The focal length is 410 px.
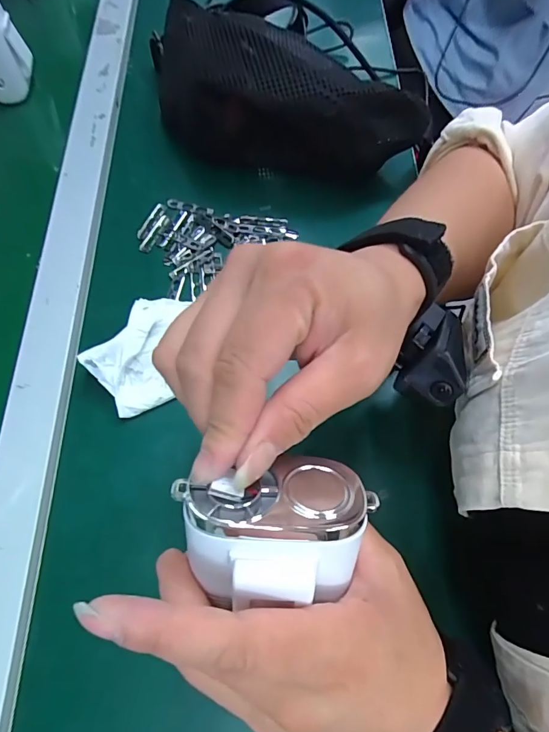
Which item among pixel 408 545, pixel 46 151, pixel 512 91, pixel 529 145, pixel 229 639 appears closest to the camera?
pixel 229 639

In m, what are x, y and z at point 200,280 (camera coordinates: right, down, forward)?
(-0.064, -0.072, 0.352)

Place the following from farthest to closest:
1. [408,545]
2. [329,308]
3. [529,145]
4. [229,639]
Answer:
[529,145] > [408,545] > [329,308] > [229,639]

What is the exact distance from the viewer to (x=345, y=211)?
38.4 centimetres

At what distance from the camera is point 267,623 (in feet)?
0.399

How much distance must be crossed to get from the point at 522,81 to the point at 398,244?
700mm

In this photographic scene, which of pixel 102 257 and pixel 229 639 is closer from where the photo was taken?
pixel 229 639

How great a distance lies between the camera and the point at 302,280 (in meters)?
0.141

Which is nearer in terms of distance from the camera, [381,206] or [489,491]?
[489,491]

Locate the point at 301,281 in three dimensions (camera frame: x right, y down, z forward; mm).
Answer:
(9, -28, 141)

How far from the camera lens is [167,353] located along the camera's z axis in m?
0.163

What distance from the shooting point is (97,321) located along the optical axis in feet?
1.085

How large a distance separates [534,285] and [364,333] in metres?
0.137

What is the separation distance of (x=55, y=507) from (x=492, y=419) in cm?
27.0

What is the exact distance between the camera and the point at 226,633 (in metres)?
0.115

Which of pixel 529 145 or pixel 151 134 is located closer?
pixel 529 145

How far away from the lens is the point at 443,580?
8.51 inches

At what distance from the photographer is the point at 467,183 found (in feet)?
0.930

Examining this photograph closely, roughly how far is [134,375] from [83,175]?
0.228 metres

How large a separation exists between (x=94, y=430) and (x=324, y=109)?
302mm

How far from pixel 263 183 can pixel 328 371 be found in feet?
1.035

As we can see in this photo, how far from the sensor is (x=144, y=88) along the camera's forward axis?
18.09 inches

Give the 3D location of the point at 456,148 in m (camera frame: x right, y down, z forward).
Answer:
(0.128, -0.152, 0.308)
